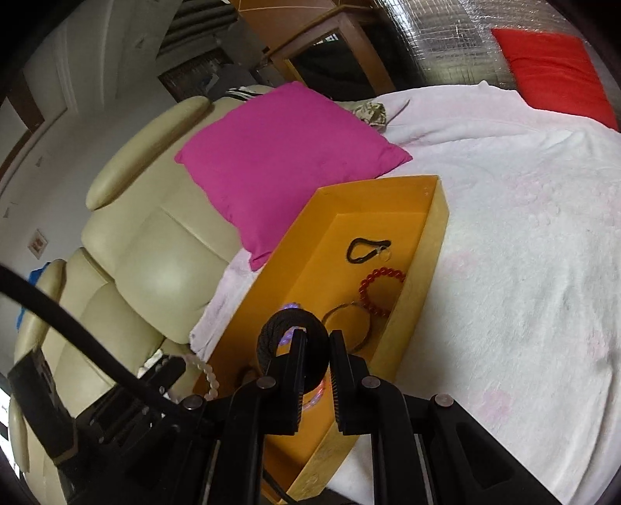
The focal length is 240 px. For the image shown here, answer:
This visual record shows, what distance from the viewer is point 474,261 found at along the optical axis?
22.0cm

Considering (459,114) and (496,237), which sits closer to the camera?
(496,237)

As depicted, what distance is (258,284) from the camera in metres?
0.320

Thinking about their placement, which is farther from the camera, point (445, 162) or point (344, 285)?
point (445, 162)

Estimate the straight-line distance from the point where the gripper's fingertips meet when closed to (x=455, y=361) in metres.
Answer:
0.140

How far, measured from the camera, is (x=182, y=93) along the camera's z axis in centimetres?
292.9

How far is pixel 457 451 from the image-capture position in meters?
0.042

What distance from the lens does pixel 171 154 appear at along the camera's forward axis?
553mm

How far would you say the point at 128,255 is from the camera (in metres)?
0.462

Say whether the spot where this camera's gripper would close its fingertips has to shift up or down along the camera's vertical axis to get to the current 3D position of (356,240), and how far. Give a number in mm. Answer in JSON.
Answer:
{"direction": "up", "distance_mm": 81}

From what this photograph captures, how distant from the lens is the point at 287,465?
193mm

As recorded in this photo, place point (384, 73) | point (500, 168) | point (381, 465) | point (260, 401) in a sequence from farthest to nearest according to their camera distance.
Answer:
1. point (384, 73)
2. point (500, 168)
3. point (260, 401)
4. point (381, 465)

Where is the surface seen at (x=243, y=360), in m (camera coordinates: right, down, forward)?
(-0.101, 0.123, 0.314)

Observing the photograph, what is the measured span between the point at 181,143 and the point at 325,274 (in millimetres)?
629

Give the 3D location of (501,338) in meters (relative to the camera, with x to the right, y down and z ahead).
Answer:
(0.169, 0.058, 0.161)

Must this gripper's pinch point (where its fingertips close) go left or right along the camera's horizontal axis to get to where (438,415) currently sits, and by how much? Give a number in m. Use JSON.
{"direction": "right", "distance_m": 0.038}

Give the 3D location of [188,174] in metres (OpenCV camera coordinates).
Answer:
(-0.326, -0.257, 0.516)

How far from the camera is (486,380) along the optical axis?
0.487 ft

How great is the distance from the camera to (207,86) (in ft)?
10.240

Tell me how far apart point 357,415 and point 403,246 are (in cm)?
25.0

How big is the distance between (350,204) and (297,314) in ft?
0.917

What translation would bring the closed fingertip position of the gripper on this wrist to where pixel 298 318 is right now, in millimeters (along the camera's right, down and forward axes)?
(-10, -12, 1)

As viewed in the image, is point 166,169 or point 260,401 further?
point 166,169

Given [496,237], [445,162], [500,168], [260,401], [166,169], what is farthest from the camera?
[166,169]

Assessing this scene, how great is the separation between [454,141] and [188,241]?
0.625 metres

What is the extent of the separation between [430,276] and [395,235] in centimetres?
9.2

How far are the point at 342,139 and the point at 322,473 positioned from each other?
51.0cm
